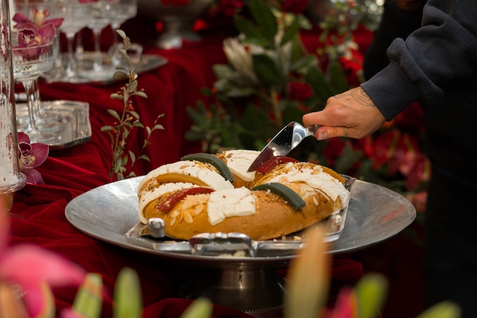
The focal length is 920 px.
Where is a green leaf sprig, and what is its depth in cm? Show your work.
Location: (127, 118)
Opposite edges: (122, 179), (124, 33)
Span in pixels = √((124 - 122)² + (179 - 33)²) = 146 px
True span ≈ 24.2 cm
Distance from the camera = focal length · true span / span in pixels = 920 · 24.2 / 146 = 152.5 cm
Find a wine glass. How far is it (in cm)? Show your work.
Location: (28, 78)
Opposite edges: (16, 34), (37, 141)
Span in pixels = √((37 - 16)² + (141 - 34)²) = 109 px
True span ≈ 18.1 cm
Distance from the camera = focal length · true span / span in pixels = 920 · 18.1 / 109 = 152.8 cm
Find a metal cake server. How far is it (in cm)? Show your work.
Location: (283, 142)
Opposite edges: (247, 170), (316, 124)
Span in pixels = √((316 - 247)² + (170 - 124)²) = 83 px
True span ≈ 12.7 cm
Distance from the camera = focal length · true span / span in pixels = 920 · 12.7 / 83 = 140.8 cm
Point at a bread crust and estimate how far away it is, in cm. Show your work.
Location: (249, 225)
Opposite edges: (142, 218), (344, 202)
Span in pixels = √((344 - 142)² + (218 - 202)²) = 203 px
True span ≈ 26.6 cm
Distance from the camera = focal length · true span / span in pixels = 920 · 26.6 / 203 = 120.6 cm
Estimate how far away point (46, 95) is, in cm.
185.1
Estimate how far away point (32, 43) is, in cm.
152.4
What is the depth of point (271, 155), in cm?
139.1
